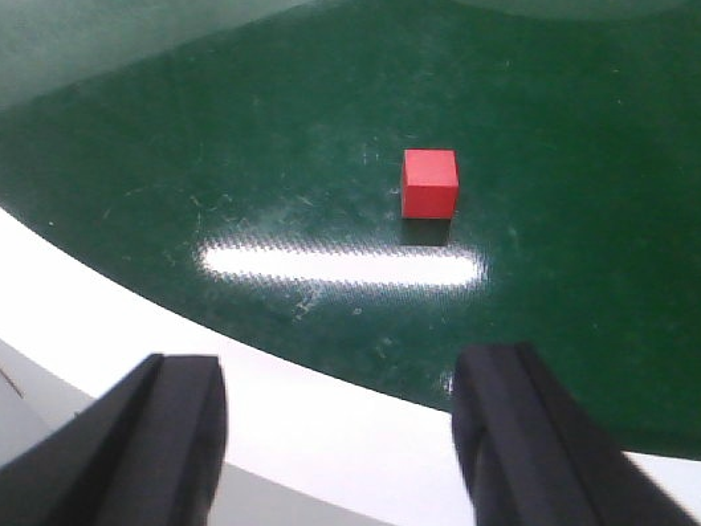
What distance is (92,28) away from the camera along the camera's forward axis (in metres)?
0.584

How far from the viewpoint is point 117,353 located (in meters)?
0.350

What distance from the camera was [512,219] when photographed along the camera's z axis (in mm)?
456

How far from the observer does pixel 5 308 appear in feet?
1.194

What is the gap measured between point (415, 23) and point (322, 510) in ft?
1.470

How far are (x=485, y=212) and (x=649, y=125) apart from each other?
16.9 centimetres

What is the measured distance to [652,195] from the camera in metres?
0.473

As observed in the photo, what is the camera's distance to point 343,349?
394 mm

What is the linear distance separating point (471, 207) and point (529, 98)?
136 mm

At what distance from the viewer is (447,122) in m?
0.517

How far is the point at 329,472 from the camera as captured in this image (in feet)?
1.034

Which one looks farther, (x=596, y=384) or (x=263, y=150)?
(x=263, y=150)

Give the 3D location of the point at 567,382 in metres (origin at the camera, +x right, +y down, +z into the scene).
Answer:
(0.124, 0.068, 0.383)

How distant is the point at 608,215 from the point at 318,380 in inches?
9.79

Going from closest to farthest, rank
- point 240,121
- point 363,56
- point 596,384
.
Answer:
1. point 596,384
2. point 240,121
3. point 363,56

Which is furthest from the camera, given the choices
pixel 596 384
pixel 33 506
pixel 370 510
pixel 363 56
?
pixel 363 56

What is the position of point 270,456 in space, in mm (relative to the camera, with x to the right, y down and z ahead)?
(-38, 92, 319)

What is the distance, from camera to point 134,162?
482mm

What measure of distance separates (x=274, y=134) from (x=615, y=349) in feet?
0.933

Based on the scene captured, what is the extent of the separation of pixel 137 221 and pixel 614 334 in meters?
0.317

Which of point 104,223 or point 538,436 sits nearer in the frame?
point 538,436

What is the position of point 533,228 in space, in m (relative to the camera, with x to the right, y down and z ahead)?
(0.126, -0.024, 0.451)

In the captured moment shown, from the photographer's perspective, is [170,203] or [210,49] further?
[210,49]
